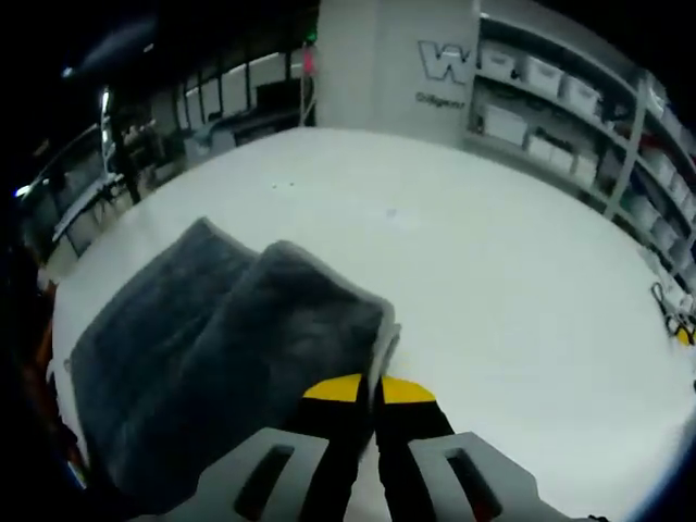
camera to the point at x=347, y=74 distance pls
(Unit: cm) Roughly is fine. 177 centimeters
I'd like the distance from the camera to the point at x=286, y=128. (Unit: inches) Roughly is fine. 82 inches
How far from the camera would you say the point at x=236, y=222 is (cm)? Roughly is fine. 31 centimeters
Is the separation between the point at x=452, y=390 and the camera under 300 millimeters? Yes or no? Yes
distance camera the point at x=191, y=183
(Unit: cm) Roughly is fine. 46 centimeters
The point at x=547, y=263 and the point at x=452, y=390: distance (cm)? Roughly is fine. 26 centimeters
